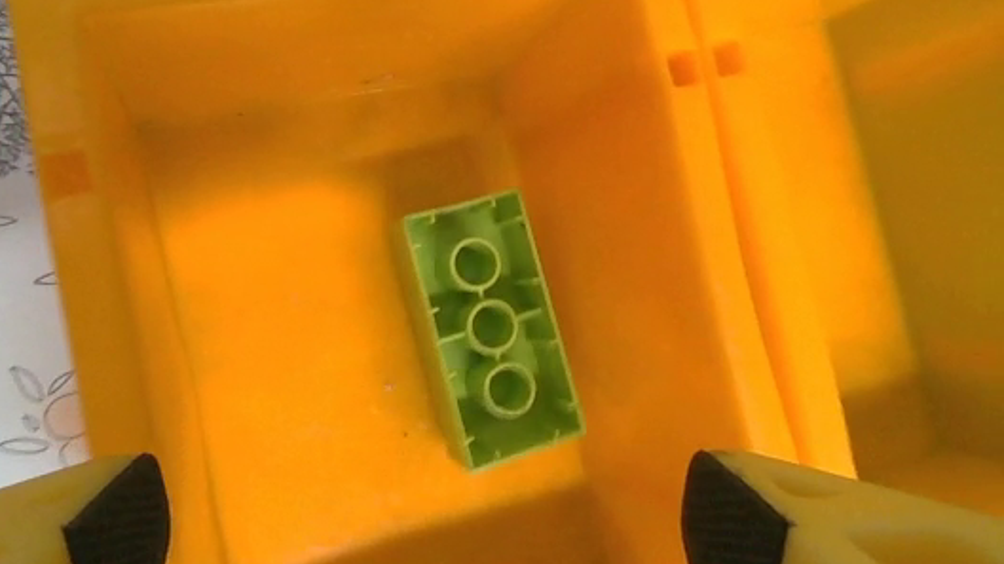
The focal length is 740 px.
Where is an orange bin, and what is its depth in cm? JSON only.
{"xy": [245, 107], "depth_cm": 18.7}
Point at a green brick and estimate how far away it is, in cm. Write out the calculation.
Position in the image: (503, 392)
Endpoints: (452, 205), (520, 454)
Span in the image = sqrt((520 - 452)^2 + (454 - 205)^2) = 258 px
Real span ≈ 6.3 cm
Depth = focal length * real span / span in the image = 740 * 6.3 / 258 = 18.1 cm
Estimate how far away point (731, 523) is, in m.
0.081
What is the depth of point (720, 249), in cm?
13.8
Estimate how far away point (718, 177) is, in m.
0.140
